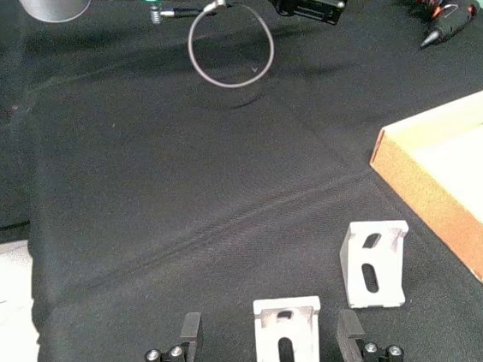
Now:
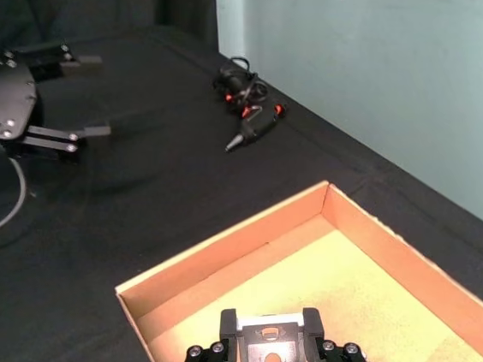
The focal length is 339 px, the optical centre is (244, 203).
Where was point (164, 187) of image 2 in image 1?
[368, 73]
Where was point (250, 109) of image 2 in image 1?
[442, 8]
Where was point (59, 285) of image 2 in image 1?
[301, 137]
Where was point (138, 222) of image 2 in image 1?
[352, 98]
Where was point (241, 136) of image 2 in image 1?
[436, 33]
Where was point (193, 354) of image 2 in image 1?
on the gripper
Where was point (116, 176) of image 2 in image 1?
[319, 61]
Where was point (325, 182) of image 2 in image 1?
out of view
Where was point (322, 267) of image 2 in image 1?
out of view
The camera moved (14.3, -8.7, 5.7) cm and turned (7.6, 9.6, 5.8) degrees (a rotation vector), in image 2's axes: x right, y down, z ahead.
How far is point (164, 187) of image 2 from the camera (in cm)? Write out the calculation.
In image 1: (368, 73)
Lens distortion: small
Corrected for the turn = (368, 73) rotated by (-7.6, -9.6, -5.8) degrees = (293, 119)
Parallax in x = 293 - 164 = 129 px
Pixels from centre = 293 - 244 = 49 px
Depth = (focal length * move right - pixels from centre * move ahead) / parallax = (339 * 14.3 - 49 * 5.7) / 129 = (4847.7 - 279.3) / 129 = 4568.4 / 129 = 35.4 cm
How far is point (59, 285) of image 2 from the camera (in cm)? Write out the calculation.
In image 1: (301, 137)
Lens distortion: small
Corrected for the turn = (301, 137) rotated by (-7.6, -9.6, -5.8) degrees = (239, 181)
Parallax in x = 239 - 59 = 180 px
Pixels from centre = 239 - 244 = -5 px
Depth = (focal length * move right - pixels from centre * move ahead) / parallax = (339 * 14.3 - (-5) * 5.7) / 180 = (4847.7 - (-28.5)) / 180 = 4876.2 / 180 = 27.1 cm
